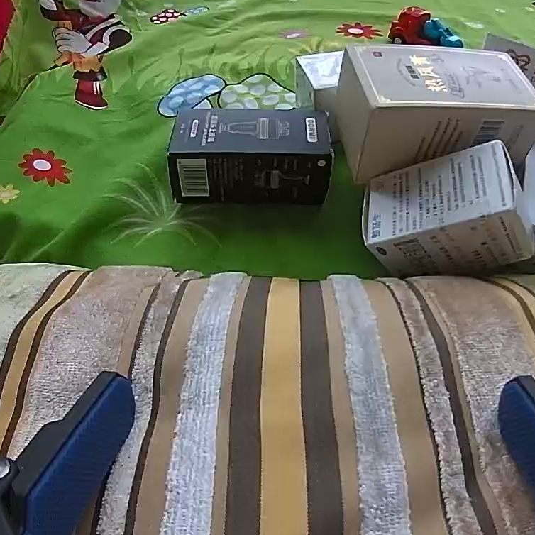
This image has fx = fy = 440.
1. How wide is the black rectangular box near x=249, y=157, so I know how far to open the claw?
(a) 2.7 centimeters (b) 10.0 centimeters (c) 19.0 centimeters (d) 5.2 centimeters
d
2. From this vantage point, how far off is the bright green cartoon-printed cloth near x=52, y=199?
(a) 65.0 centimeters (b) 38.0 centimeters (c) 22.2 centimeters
c
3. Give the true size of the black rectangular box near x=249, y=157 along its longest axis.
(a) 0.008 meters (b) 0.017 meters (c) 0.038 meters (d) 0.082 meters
d
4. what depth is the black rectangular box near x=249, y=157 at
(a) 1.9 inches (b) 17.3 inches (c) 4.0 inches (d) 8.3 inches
d
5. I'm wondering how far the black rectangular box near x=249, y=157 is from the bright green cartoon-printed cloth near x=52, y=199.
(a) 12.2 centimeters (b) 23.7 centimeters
a
